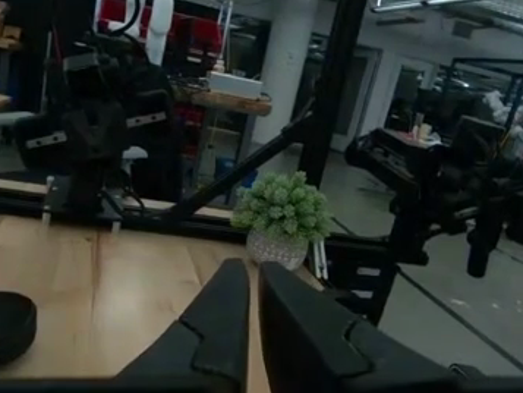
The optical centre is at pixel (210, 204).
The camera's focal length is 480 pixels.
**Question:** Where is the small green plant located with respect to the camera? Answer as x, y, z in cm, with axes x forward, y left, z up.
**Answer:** (69.3, -10.7, -0.3)

